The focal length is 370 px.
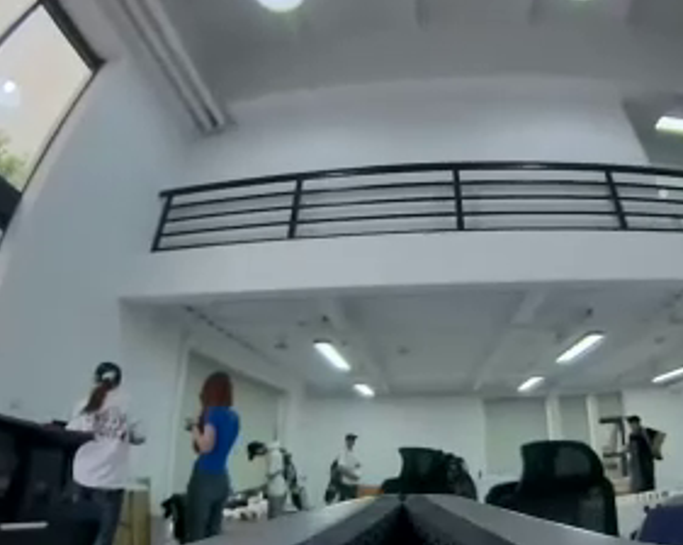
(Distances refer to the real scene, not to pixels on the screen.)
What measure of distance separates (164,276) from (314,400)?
4.873 metres

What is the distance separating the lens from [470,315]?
143.77 inches

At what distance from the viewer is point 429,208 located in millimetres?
3189

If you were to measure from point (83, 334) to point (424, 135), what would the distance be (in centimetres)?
367.7

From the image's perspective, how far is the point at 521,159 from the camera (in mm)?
3292

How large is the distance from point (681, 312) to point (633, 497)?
8.346ft

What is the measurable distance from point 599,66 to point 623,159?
1.313m

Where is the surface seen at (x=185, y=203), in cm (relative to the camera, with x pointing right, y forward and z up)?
(-164.4, 381.4, 74.5)

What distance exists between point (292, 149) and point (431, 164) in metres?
1.544

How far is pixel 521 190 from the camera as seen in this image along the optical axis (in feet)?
10.093

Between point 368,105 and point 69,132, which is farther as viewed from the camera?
point 368,105

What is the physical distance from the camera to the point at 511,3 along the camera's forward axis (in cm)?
384.6

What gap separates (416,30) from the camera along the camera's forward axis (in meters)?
4.202

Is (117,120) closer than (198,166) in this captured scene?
Yes

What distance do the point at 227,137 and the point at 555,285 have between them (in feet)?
12.808

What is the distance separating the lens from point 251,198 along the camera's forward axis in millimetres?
3616

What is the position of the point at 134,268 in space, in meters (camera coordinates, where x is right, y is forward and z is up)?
(-1.970, 3.348, 0.065)

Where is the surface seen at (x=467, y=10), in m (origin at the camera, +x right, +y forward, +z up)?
(1.489, 4.042, 3.379)

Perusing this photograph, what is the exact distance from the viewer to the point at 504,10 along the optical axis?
3.953m

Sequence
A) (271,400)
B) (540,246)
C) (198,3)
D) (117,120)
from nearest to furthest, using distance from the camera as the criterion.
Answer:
(540,246), (117,120), (198,3), (271,400)

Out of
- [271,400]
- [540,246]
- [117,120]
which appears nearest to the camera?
[540,246]

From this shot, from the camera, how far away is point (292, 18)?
414.8 cm

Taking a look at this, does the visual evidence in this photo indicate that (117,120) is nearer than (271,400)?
Yes
